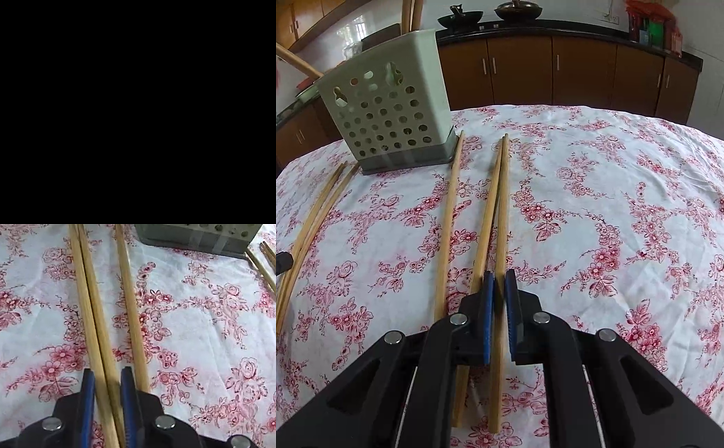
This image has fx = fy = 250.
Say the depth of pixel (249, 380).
15.8 centimeters.
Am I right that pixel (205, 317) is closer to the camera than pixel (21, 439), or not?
No.
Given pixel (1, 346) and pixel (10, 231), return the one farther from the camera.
Pixel (10, 231).
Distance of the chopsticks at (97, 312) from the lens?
15.5 centimeters.
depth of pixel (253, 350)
17.4 centimeters.
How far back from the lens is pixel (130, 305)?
16.2 centimeters.
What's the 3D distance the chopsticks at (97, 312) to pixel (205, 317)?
8.0 centimeters.
